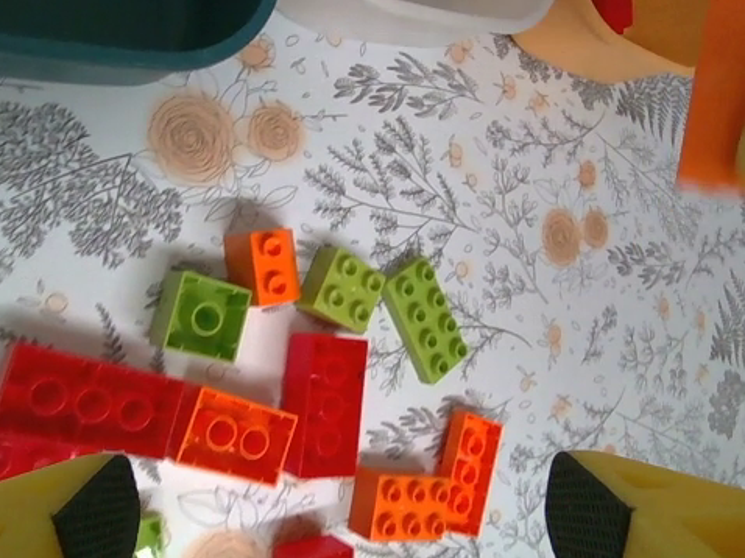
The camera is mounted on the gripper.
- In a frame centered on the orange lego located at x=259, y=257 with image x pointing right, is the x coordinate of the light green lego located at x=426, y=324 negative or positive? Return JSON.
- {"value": "positive"}
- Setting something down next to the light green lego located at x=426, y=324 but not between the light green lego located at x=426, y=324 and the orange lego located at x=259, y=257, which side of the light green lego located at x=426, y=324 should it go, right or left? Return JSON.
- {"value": "right"}
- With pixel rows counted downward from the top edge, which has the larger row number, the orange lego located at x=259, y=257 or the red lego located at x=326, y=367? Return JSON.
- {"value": "the red lego"}
